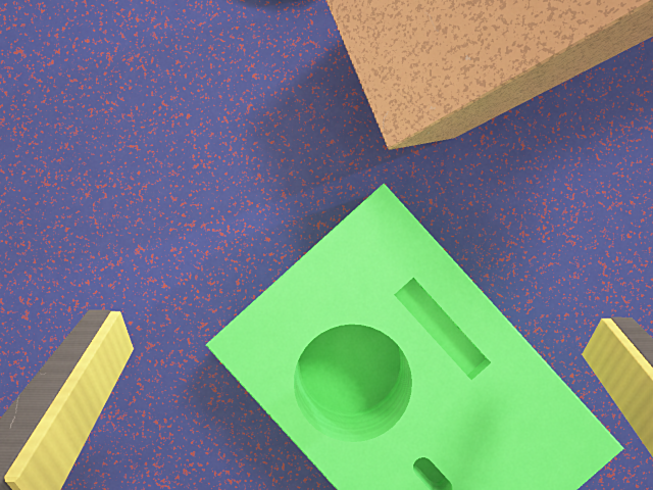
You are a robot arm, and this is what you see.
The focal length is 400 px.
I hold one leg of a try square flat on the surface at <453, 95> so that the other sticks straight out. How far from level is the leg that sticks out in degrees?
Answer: 49°
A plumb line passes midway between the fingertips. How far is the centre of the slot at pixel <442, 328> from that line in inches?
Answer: 1 inch
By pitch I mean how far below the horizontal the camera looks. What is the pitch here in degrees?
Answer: 89°
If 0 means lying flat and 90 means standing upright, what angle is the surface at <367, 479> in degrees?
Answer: 0°
